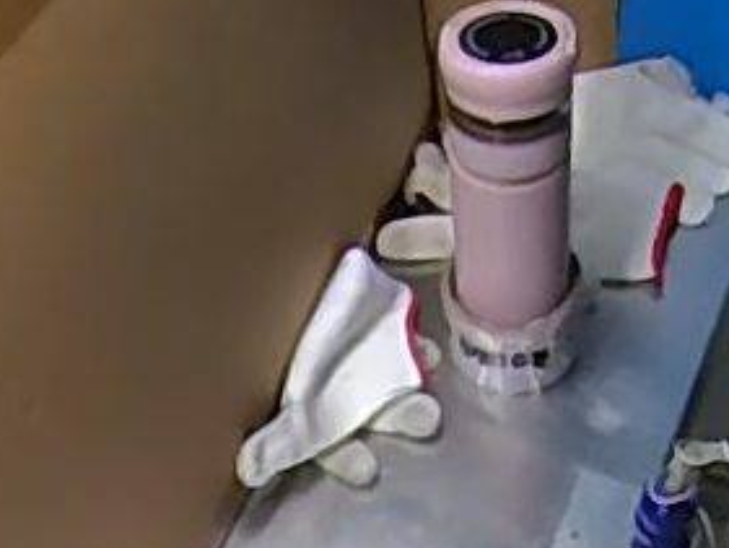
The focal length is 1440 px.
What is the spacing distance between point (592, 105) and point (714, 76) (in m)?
0.09

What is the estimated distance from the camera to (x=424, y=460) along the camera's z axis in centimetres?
85.3

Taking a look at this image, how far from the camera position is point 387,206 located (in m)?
0.96

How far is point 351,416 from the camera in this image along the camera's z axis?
33.59 inches

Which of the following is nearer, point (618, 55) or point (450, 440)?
point (450, 440)

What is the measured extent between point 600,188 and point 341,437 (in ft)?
0.86

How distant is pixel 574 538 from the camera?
0.79m

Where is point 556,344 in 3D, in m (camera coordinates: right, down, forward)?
(0.115, 0.042, 0.861)

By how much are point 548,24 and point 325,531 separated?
0.31m

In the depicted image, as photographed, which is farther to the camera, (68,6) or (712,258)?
(712,258)

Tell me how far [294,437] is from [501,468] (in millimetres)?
125

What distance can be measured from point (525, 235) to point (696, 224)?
21.2 centimetres

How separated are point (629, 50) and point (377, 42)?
0.700 ft

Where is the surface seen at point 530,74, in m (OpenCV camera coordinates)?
(0.084, -0.100, 0.727)

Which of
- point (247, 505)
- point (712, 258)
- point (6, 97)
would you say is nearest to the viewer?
point (6, 97)

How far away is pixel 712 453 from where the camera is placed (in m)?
0.58

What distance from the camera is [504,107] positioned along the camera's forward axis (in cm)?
74.1

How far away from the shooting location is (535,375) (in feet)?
2.86

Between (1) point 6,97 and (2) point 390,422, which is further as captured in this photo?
(2) point 390,422

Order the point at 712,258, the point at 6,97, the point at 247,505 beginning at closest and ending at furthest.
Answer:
1. the point at 6,97
2. the point at 247,505
3. the point at 712,258

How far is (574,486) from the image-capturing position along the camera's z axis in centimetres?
82.1

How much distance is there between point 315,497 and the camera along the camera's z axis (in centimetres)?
84.7

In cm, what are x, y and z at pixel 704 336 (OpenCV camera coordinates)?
(21.5, 3.9, 90.3)
